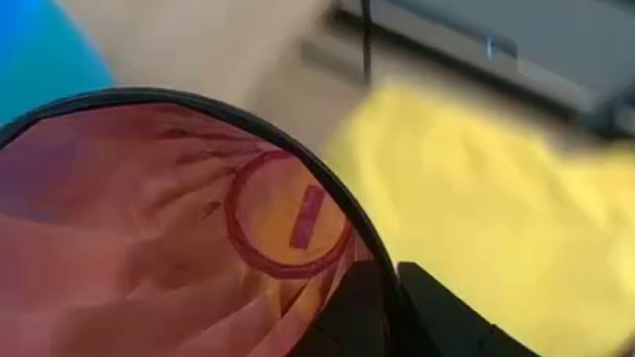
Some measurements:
Does the camera see the spot at <33, 296> at a greater distance than the spot at <406, 246>? (yes/no) No.
What's the straight distance from the spot at <220, 55> over to the spot at <604, 62>? The Euclidean distance from the spot at <220, 55> to the spot at <604, 62> measures 1.611 m.
Would you say the spot at <521, 189> or the spot at <579, 54> is farther from the camera? From the camera's viewpoint, the farther of the spot at <521, 189> and the spot at <579, 54> is the spot at <579, 54>.
Of the spot at <604, 62> and the spot at <220, 55>, which sits deeper in the scene? Ranking the spot at <604, 62> and the spot at <220, 55> by depth, the farther comes out as the spot at <604, 62>.
What's the distance from my viewpoint to the spot at <532, 14>? Seen from the camera, the spot at <532, 14> lies at a depth of 1.654 m.
How far does the spot at <33, 296> sit from the spot at <579, 54>? The Euclidean distance from the spot at <579, 54> to the spot at <33, 296> measures 1.776 m.
